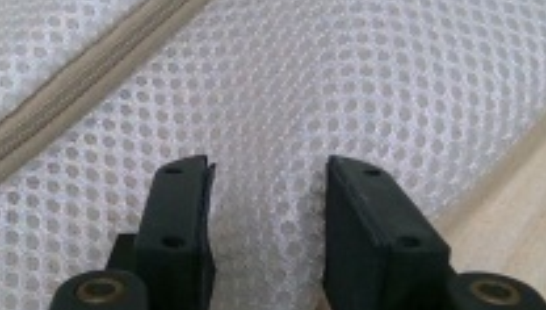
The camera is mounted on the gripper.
[INFO] nearer item, point (187,261) vs the zipper at pixel (1,137): point (187,261)
[INFO] point (521,292)–the zipper at pixel (1,137) distance: 9.2 centimeters
[INFO] sensor-to-point (507,227) distance: 12.4 centimeters
[INFO] point (521,292) depth value: 7.3 centimeters
